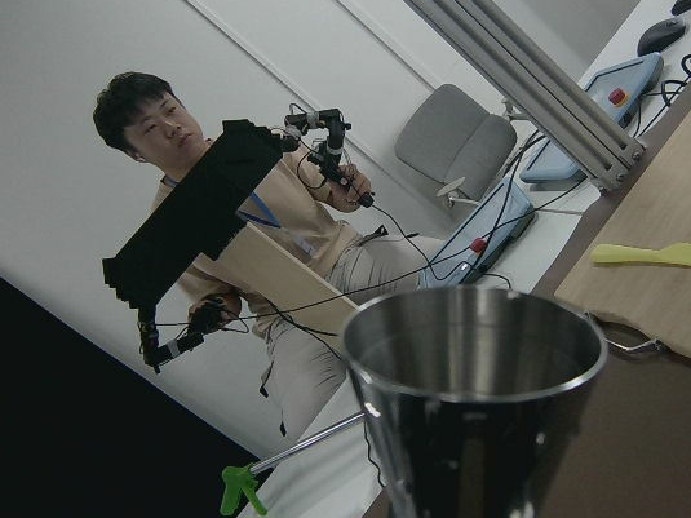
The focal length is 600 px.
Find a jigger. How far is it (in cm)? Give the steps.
Position in the image: (443, 441)
Edges: (360, 401), (584, 401)
Apparent size = 584 - 360 = 224 px
Physical size: about 8.5 cm
Distance from the camera = focal length * physical size / apparent size = 600 * 8.5 / 224 = 22.8 cm
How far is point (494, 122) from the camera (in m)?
2.59
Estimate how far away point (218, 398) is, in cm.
239.9
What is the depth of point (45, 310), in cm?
220.2
